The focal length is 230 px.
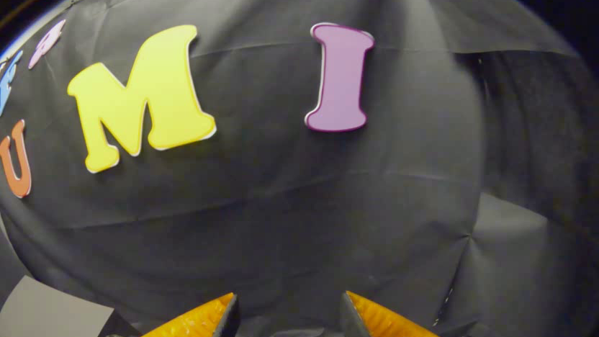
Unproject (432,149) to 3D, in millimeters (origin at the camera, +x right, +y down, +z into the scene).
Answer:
(298, -62, 464)

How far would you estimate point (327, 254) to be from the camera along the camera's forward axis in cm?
63.1

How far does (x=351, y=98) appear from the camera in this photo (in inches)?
19.00

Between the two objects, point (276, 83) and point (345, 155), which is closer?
point (276, 83)

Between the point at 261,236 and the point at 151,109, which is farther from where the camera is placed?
the point at 261,236

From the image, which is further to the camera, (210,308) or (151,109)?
(151,109)

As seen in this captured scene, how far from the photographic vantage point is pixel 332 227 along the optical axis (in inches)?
23.61

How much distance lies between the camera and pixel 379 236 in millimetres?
588

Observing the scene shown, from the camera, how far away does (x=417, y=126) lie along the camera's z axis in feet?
1.535

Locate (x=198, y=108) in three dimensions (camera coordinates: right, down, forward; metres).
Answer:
(-0.200, -0.147, 0.424)

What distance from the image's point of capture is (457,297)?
43.8cm

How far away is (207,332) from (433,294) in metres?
0.717

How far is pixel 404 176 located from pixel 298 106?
30.5 cm

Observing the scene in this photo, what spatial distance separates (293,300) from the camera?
0.697m

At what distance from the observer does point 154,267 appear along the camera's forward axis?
55.5 centimetres

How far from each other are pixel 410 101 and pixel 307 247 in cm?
50.9

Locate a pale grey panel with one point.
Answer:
(43, 322)

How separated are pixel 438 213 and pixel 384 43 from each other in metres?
0.473
